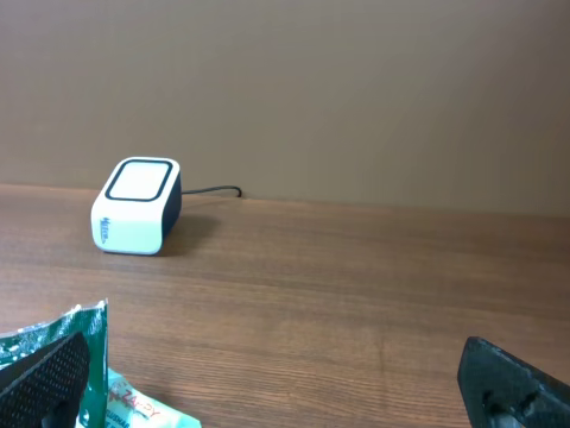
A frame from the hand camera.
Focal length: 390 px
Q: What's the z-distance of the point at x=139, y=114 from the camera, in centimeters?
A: 59.4 cm
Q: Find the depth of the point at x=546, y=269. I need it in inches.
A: 18.8 in
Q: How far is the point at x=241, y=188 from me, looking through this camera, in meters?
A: 0.637 m
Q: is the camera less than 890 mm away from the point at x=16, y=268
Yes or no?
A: Yes
